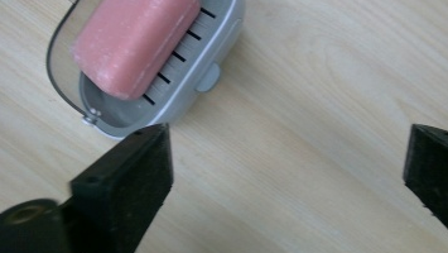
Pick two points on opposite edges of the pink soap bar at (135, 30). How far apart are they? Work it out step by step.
Actual size ≈ 5.1 cm
Edge pixels: (99, 5), (169, 53)
Size in the image = √((169 - 99)² + (53 - 5)²) = 85 px
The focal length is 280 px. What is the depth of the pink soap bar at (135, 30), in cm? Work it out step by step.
Distance = focal length × actual size / size in the image = 280 × 5.1 / 85 = 16.8 cm
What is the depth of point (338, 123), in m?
0.215
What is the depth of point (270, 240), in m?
0.218
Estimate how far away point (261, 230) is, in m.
0.217
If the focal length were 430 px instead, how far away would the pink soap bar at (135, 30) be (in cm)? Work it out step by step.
Distance = focal length × actual size / size in the image = 430 × 5.1 / 85 = 25.8 cm
